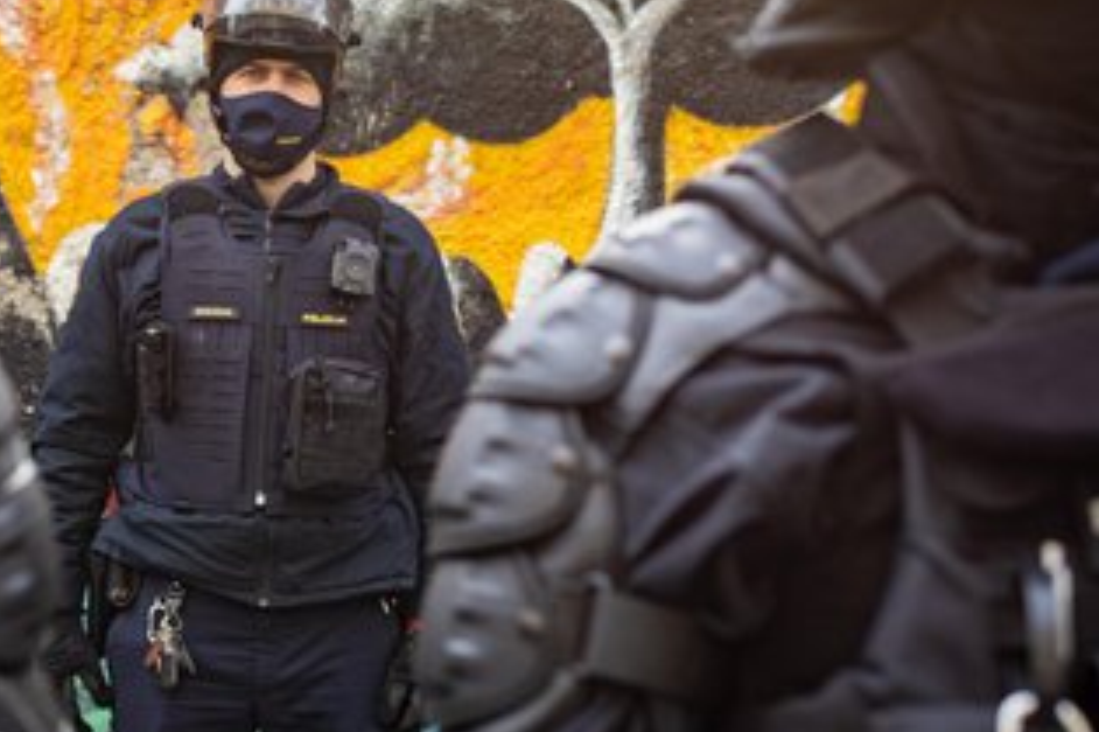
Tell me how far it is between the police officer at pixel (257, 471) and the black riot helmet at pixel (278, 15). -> 2.2 ft
